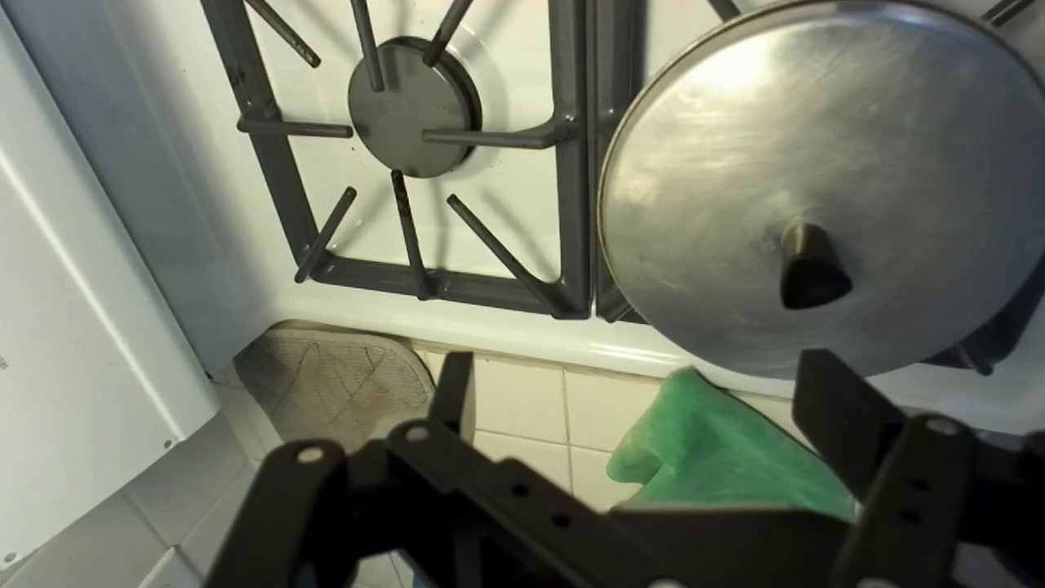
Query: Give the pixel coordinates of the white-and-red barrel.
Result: Not found
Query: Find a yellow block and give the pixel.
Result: Yellow block not found
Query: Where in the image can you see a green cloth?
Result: (727, 449)
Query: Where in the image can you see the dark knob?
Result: (811, 270)
